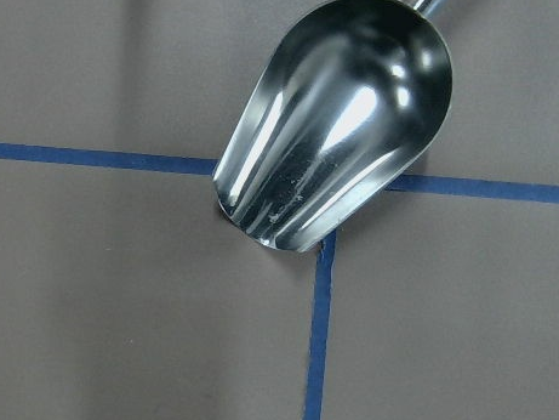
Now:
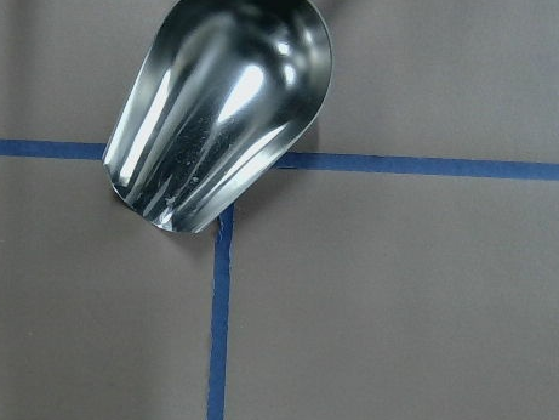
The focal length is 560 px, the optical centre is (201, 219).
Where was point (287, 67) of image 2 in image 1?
[401, 89]
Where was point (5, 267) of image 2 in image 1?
[110, 275]
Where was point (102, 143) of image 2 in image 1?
[208, 159]
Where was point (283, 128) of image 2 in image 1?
[396, 150]
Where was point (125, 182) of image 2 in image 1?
[234, 199]
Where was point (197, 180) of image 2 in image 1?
[301, 198]
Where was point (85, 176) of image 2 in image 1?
[190, 190]
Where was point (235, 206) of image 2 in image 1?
[340, 227]
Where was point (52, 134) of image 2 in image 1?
[160, 148]
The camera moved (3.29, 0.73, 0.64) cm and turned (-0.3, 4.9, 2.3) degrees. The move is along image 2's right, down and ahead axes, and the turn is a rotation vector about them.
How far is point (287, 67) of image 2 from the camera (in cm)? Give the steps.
In image 1: (401, 89)
Lens distortion: small
Without the rotation = (401, 89) rotated by (0.3, -4.9, -2.3) degrees = (343, 83)
Parallax in x = 343 - 287 = 56 px
Pixels from centre = 343 - 201 = 142 px
Depth = (focal length × move right - pixels from centre × move ahead) / parallax = (560 × 3.29 - 142 × 0.64) / 56 = (1842.4 - 90.88) / 56 = 1751.52 / 56 = 31.3 cm
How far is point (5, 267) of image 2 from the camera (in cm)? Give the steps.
In image 1: (110, 275)
Lens distortion: small
Without the rotation = (110, 275) rotated by (0.3, -4.9, -2.3) degrees = (62, 278)
Parallax in x = 62 - 5 = 57 px
Pixels from centre = 62 - 201 = -139 px
Depth = (focal length × move right - pixels from centre × move ahead) / parallax = (560 × 3.29 - (-139) × 0.64) / 57 = (1842.4 - (-88.96)) / 57 = 1931.36 / 57 = 33.9 cm
